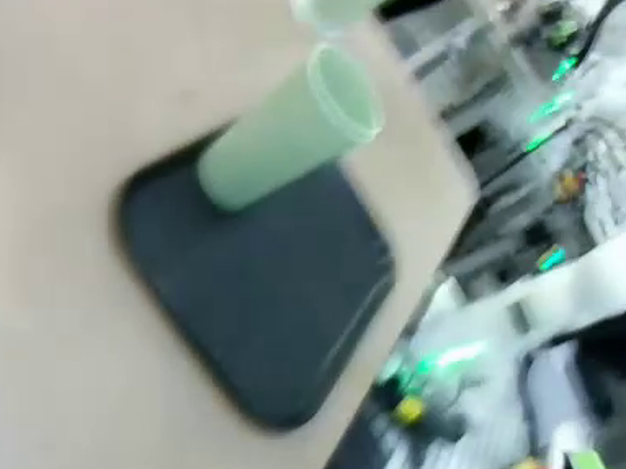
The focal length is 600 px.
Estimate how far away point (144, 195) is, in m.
0.47
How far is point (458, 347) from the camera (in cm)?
99.3
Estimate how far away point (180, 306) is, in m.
0.46
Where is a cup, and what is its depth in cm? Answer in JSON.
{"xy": [324, 110], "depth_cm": 44.2}
